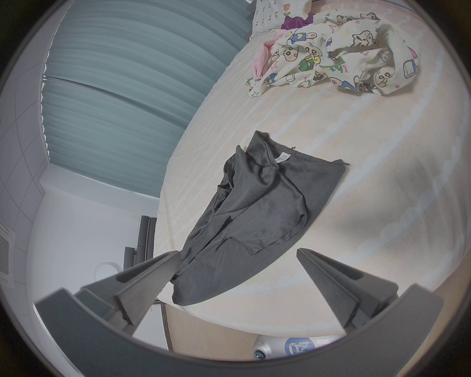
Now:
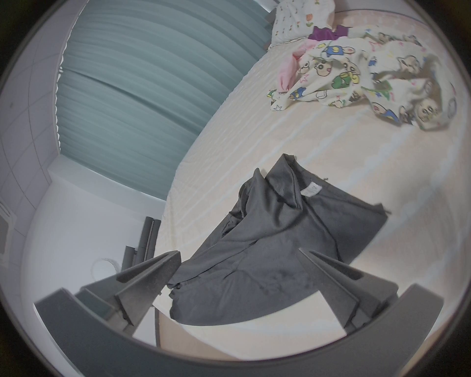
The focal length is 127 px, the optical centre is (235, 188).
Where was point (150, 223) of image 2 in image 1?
[146, 222]
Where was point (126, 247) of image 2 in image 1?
[126, 248]
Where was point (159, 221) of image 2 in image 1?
[155, 218]
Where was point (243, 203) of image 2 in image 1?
[230, 176]
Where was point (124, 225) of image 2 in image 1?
[121, 226]
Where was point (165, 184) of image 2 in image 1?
[158, 181]
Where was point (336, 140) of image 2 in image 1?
[302, 114]
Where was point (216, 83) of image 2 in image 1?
[200, 76]
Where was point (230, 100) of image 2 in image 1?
[214, 92]
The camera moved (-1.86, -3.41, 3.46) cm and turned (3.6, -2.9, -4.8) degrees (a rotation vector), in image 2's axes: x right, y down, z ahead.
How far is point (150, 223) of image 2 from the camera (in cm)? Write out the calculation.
Match in image 1: (146, 222)
Lens distortion: too large to triangulate
Depth by eye ~ 205.3 cm
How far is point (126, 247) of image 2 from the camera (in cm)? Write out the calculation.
Match in image 1: (126, 248)
Lens distortion: too large to triangulate
Depth by eye ~ 154.8 cm
